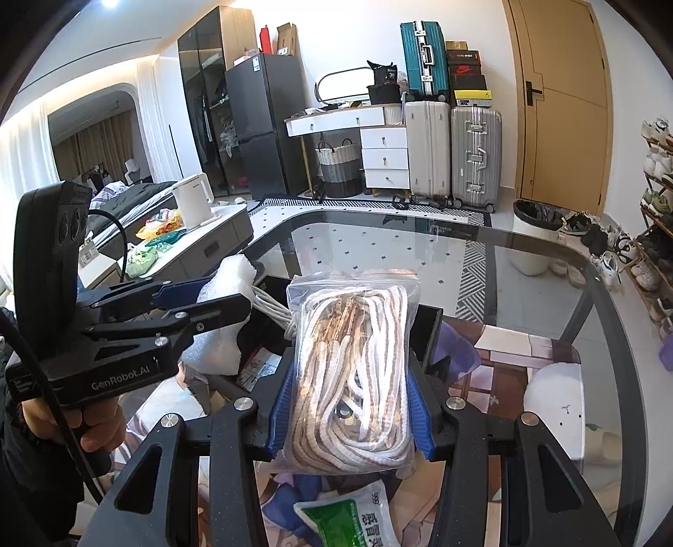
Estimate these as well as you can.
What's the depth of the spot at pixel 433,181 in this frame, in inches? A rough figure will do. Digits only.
64
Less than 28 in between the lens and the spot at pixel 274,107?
No.
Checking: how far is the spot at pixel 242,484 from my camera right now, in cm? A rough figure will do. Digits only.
4
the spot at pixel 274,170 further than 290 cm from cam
No.
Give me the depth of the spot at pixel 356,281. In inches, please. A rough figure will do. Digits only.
6
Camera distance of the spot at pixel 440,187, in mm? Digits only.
1636
